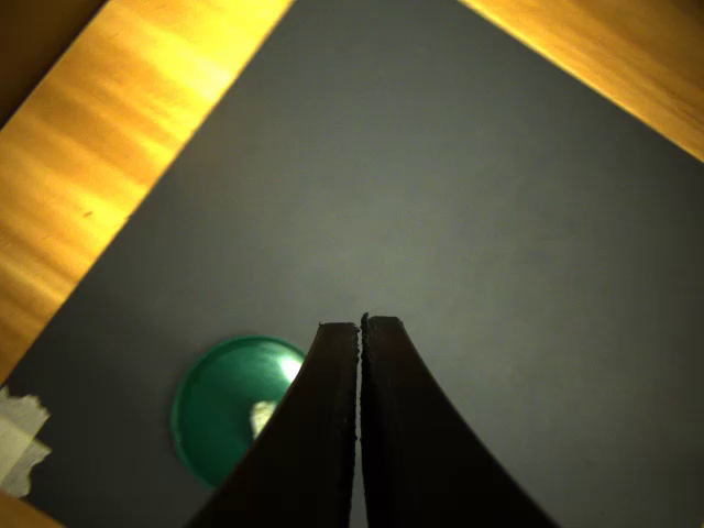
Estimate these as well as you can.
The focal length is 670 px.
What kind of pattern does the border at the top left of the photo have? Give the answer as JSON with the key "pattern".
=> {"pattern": "wood grain"}
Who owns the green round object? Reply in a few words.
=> Can't tell from the photo.
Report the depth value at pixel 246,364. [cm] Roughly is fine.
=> Somewhere near 31 cm.
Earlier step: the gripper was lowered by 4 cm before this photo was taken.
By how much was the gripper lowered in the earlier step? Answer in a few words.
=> 4 cm
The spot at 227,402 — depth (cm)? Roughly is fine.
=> I'd estimate 31 cm.
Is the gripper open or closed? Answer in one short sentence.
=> The gripper is closed, or very nearly so.
